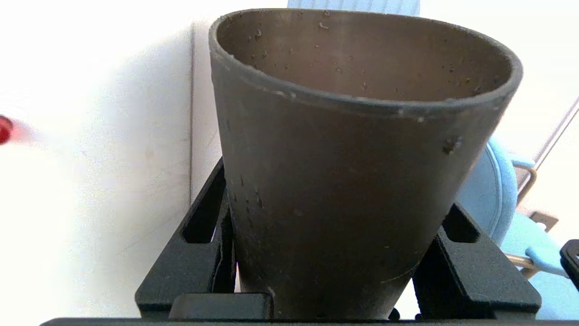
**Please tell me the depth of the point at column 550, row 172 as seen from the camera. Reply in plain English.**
About 111.9 centimetres.

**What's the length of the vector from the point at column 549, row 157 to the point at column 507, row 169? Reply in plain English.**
Somewhere around 80.5 centimetres.

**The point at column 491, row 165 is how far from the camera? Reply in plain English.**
Depth: 54.5 centimetres.

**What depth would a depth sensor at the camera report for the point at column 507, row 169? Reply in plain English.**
About 53.2 centimetres from the camera.

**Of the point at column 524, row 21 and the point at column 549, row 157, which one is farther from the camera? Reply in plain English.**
The point at column 549, row 157 sits farther back.

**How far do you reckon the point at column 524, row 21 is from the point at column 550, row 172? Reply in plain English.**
Around 58.2 centimetres, point to point.

